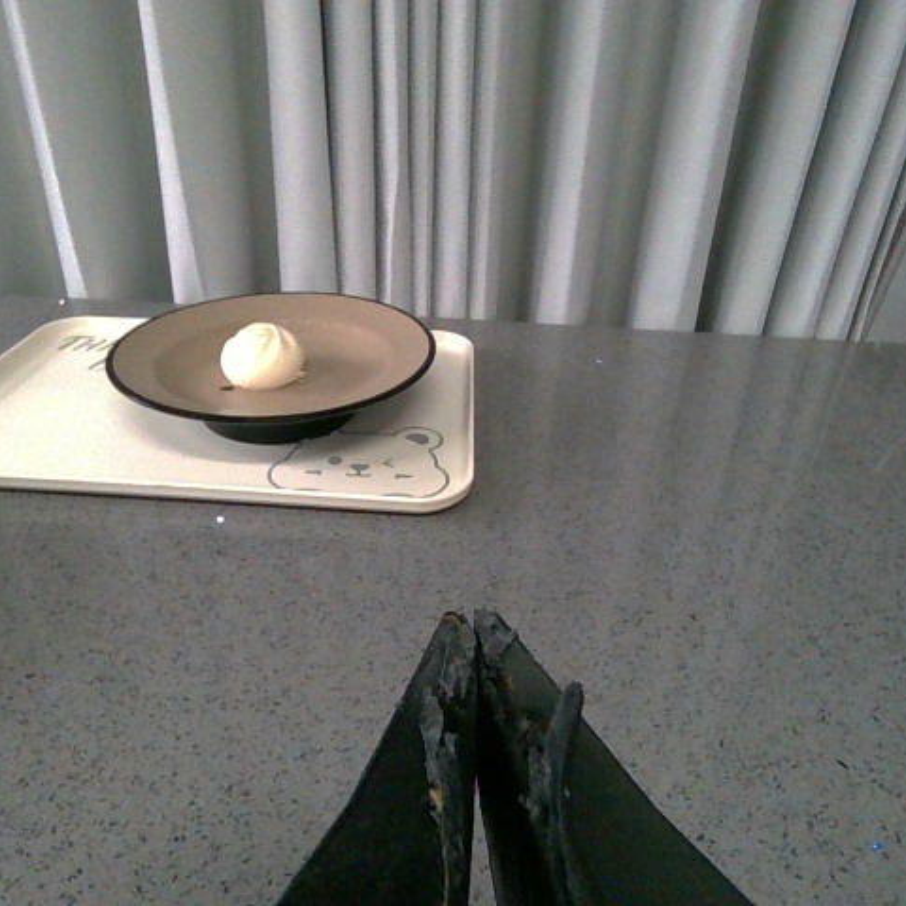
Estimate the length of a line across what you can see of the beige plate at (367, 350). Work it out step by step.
Physical span ≈ 21.9 cm
Opposite edges: (106, 367), (434, 349)
Apparent span = √((434 − 106)² + (367 − 349)²) = 328 px
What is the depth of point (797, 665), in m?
0.339
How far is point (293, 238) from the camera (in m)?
0.704
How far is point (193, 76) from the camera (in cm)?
64.0
